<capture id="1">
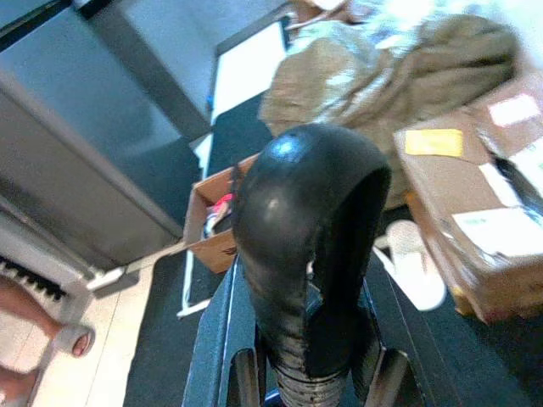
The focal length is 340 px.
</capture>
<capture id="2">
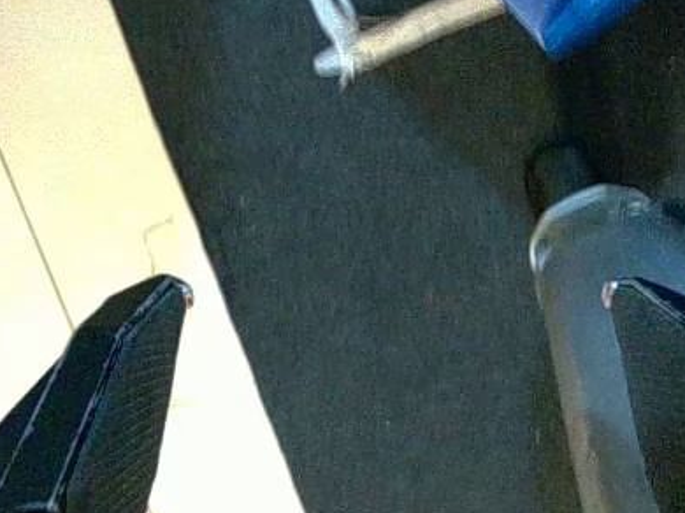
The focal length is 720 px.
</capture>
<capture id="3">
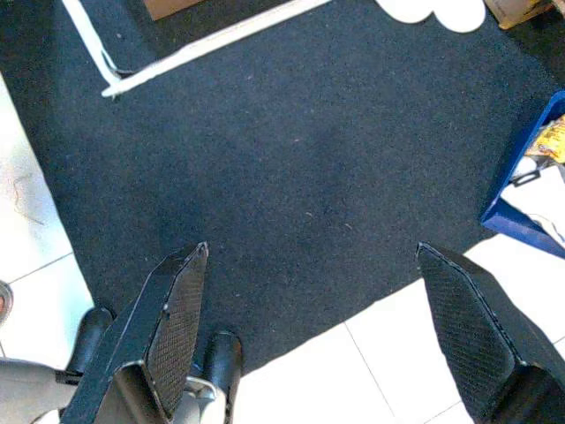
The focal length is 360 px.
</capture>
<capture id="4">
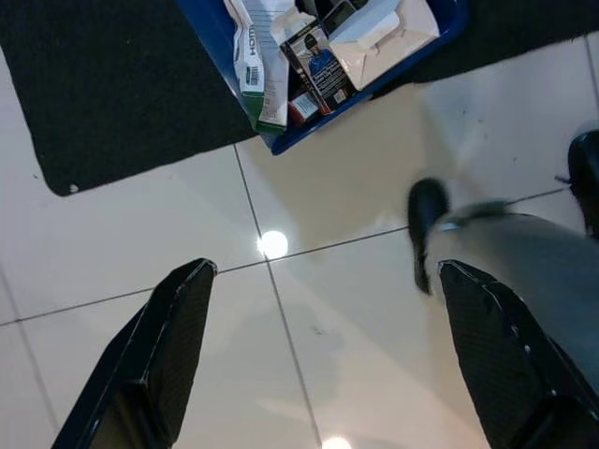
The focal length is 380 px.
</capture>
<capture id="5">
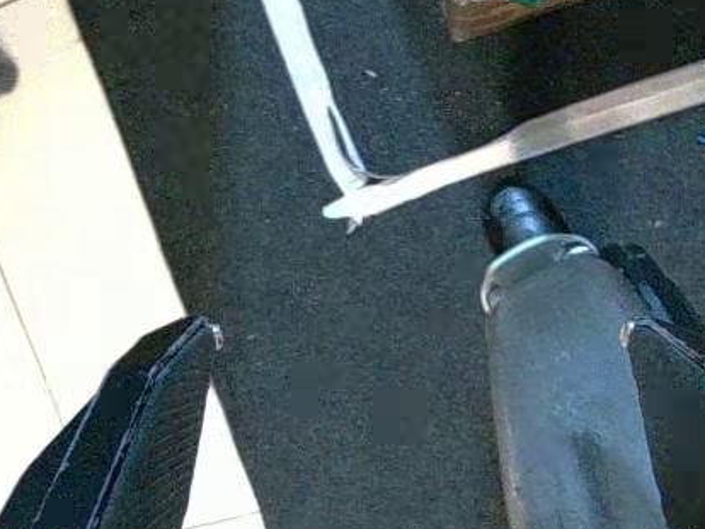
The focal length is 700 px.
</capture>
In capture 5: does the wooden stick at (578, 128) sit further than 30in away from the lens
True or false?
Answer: false
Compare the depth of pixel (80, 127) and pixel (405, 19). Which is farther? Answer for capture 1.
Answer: pixel (80, 127)
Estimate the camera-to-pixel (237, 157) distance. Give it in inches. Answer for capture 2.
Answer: 24.9in
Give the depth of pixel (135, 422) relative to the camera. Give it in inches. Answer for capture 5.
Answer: 3.1in
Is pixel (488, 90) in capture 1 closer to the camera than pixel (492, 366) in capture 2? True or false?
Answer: false
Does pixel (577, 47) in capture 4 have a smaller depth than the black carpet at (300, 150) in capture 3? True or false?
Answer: true
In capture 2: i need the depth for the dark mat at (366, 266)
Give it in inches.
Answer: 24.9in
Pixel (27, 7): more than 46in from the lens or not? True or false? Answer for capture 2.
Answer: false
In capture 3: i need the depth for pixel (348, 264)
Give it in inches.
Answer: 27.3in
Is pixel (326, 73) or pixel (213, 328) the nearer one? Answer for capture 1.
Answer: pixel (213, 328)
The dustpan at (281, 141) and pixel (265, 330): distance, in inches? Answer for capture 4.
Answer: 13.7in
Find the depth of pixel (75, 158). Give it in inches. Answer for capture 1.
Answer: 43.8in
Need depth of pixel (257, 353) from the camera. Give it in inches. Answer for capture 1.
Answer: 2.7in
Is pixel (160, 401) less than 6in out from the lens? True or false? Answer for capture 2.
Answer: true
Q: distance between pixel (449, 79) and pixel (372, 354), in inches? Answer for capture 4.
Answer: 19.0in
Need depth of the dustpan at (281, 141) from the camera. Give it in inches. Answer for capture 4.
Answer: 23.5in
